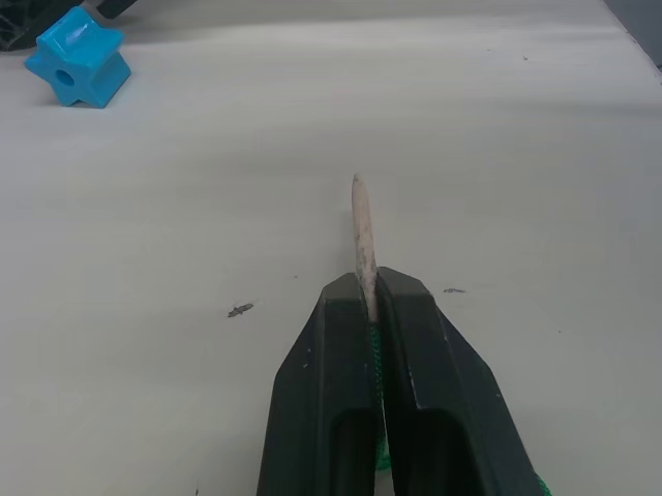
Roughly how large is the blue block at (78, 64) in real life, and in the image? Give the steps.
True size: about 3.7 cm
Edge pixels: (53, 89), (113, 30)
Apparent size = sqrt((113 - 53)^2 + (89 - 30)^2) = 84 px
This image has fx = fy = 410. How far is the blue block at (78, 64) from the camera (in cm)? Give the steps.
Depth = focal length * true size / apparent size = 410 * 3.7 / 84 = 18.1 cm
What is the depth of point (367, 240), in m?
0.113
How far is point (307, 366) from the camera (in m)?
0.067
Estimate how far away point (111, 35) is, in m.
0.177
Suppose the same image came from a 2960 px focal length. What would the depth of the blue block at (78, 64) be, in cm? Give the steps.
Depth = focal length * true size / apparent size = 2960 * 3.7 / 84 = 130.4 cm
